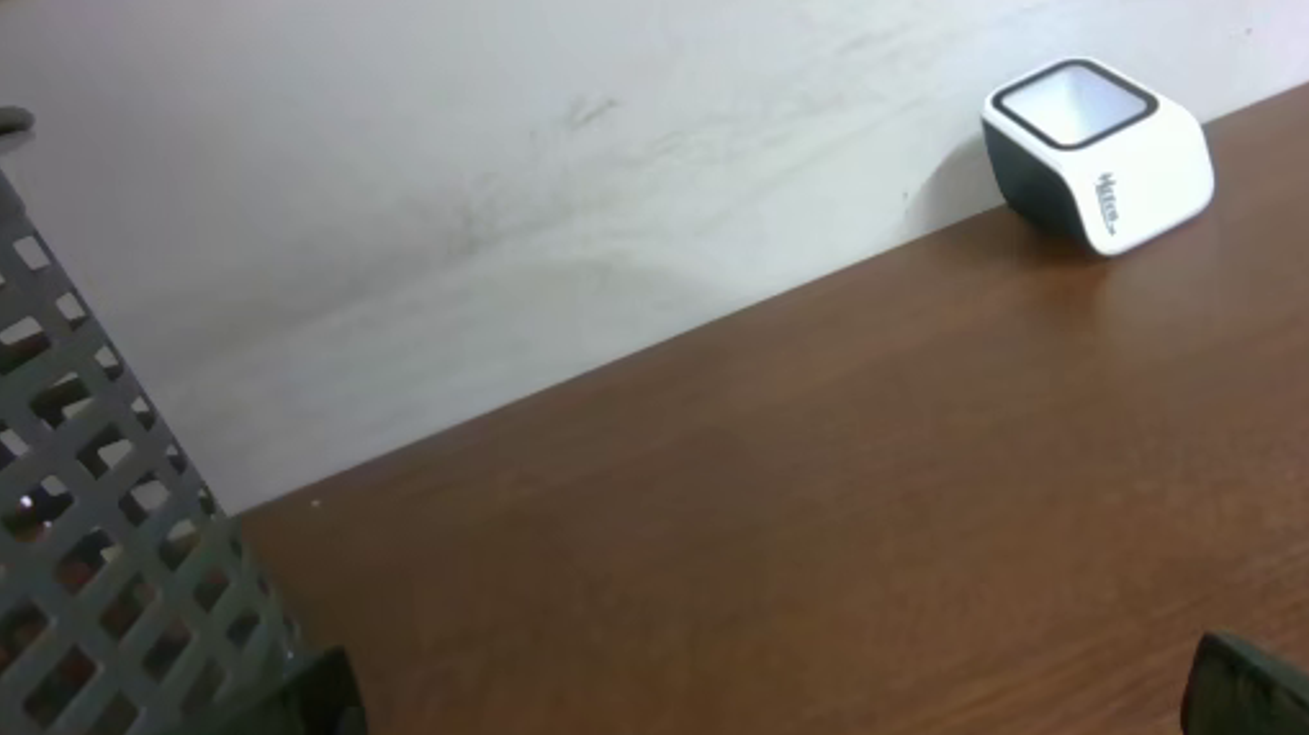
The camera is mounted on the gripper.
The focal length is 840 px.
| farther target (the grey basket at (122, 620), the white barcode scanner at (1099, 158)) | white barcode scanner |
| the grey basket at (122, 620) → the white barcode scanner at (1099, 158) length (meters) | 0.51 |
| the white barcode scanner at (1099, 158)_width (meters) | 0.12 |
